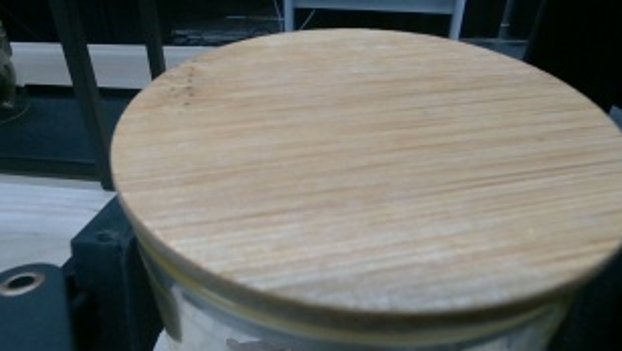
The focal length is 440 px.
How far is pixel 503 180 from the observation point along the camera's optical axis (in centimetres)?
6.2

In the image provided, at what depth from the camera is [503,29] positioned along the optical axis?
7.036ft

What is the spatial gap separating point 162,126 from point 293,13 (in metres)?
2.050

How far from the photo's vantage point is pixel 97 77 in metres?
0.450

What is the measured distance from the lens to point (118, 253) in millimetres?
74

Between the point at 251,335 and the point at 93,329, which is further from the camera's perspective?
the point at 93,329

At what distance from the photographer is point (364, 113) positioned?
74 millimetres

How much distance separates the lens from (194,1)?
219.4 cm

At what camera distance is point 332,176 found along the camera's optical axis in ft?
0.201

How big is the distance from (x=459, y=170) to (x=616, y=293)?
0.132 ft

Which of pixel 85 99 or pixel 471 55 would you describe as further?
pixel 85 99

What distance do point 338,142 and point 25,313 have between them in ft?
0.174

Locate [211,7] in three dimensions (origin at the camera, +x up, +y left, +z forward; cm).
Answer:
(86.5, 51.3, 219.7)

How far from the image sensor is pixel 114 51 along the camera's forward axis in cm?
51.0

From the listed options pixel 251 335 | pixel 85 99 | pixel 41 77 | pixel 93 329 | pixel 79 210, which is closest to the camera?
pixel 251 335

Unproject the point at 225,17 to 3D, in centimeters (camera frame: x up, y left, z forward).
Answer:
(81.9, 44.4, 221.9)

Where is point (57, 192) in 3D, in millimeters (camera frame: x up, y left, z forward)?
(-12, 173, 293)

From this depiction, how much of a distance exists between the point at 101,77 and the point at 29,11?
146.6cm

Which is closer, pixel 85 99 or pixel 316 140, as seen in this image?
pixel 316 140

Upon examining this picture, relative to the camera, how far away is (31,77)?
0.449 m

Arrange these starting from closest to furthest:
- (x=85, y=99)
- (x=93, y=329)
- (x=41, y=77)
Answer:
(x=93, y=329)
(x=85, y=99)
(x=41, y=77)

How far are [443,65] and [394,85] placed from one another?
0.047 feet
